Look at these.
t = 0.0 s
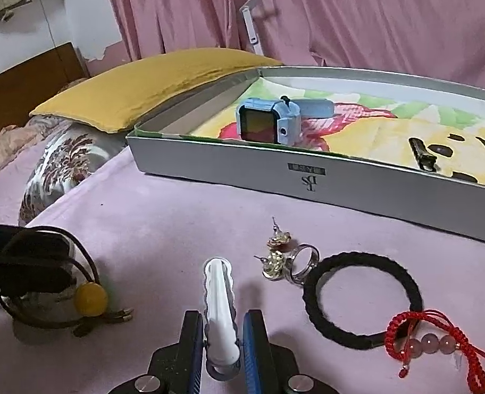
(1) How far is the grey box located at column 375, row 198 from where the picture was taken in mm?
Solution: 179mm
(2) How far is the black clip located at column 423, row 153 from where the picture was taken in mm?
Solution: 224mm
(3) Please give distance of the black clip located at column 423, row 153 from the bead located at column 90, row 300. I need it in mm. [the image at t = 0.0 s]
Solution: 244mm
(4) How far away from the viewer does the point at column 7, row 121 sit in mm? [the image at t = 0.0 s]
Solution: 1883mm
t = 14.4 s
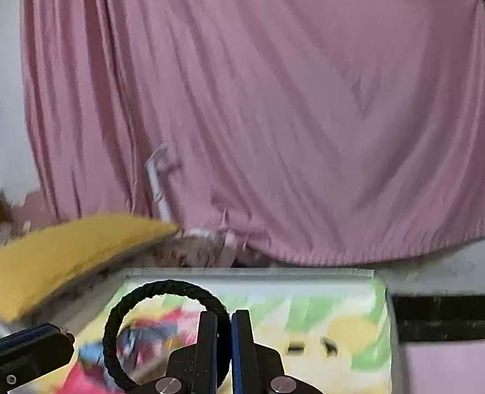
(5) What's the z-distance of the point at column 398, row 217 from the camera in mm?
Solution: 1203mm
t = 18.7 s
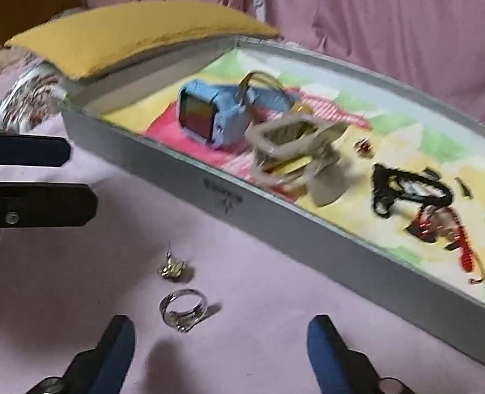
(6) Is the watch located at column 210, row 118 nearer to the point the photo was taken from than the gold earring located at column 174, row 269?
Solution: nope
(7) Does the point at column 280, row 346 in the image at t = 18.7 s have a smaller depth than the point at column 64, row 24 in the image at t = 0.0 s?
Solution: yep
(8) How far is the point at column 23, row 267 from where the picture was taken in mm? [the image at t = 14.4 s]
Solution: 593mm
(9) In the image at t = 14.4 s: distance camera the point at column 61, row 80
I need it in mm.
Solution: 1591mm
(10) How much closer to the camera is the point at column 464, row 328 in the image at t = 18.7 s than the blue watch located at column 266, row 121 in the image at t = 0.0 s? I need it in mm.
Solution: 138mm
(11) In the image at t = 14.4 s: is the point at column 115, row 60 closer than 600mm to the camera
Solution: nope
